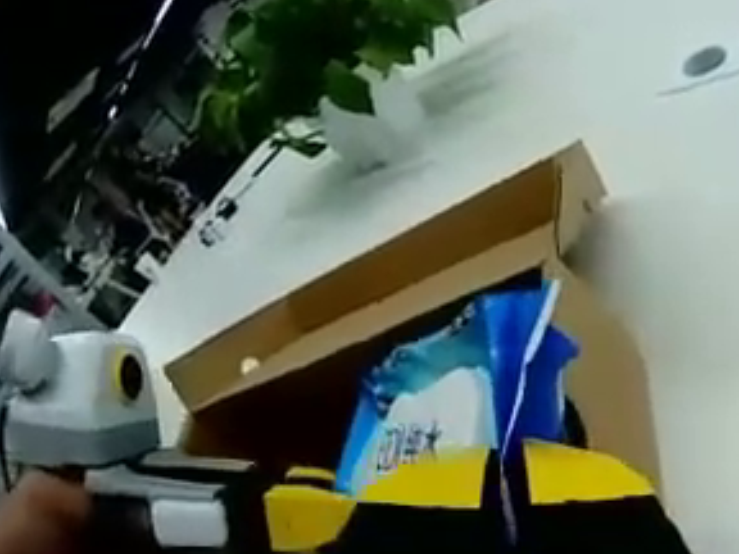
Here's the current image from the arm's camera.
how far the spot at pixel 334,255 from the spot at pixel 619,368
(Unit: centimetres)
Approximately 45.0 centimetres.
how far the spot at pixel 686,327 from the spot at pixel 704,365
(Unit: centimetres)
Approximately 2.7 centimetres.
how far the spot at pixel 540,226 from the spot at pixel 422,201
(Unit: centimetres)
Approximately 22.2 centimetres.
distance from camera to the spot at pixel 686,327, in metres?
0.231 metres or so.
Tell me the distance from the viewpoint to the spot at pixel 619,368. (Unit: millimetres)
Roughly 206 millimetres from the viewpoint.
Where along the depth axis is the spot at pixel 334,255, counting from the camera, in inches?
Depth: 24.7 inches.
